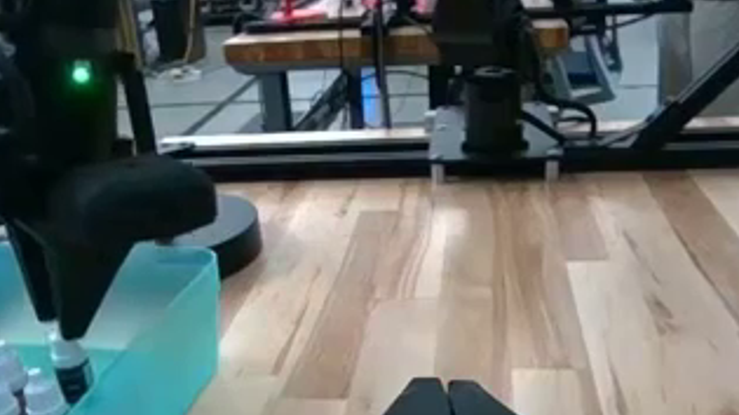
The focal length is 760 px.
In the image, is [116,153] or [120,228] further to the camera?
[116,153]

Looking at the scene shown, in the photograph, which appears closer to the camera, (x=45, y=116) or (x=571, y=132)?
(x=45, y=116)

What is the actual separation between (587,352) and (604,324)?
0.035 metres

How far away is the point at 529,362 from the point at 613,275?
13.1 cm

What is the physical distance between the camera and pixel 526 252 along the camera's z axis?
1.874 feet

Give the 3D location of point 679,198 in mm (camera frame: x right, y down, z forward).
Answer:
(268, -8, 655)

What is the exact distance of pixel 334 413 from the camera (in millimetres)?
393

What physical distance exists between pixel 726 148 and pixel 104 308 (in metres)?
0.574

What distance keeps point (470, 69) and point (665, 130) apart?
0.645ft

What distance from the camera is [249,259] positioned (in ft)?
1.944

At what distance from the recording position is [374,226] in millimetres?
644

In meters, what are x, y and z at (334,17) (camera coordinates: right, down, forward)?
(-0.085, -0.461, 1.923)

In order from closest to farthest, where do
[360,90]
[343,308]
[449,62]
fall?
[343,308] → [449,62] → [360,90]

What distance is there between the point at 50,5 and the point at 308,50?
1.518 m

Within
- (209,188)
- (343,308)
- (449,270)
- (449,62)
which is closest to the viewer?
(209,188)

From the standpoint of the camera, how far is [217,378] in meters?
0.434

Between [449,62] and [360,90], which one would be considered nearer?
[449,62]

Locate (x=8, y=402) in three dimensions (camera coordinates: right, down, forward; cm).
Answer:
(-16.7, 9.0, 34.5)

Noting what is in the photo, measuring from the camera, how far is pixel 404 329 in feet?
1.557

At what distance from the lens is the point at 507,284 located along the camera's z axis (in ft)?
1.711

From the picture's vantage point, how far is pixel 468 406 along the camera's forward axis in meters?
0.091

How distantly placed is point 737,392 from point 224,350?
29.4 centimetres

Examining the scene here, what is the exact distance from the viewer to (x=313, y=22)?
191.9 cm
